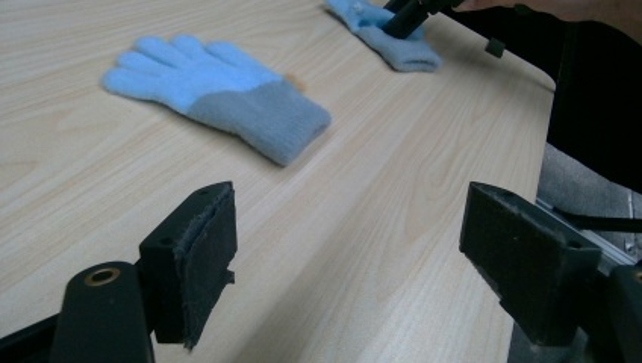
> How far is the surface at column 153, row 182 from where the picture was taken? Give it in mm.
165
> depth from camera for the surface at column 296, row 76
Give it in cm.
25.3
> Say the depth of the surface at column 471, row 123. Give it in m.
0.285
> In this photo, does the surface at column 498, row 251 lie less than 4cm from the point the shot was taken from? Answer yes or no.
no
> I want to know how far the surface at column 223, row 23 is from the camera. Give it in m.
0.270
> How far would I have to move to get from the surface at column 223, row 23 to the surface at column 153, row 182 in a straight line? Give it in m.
0.168
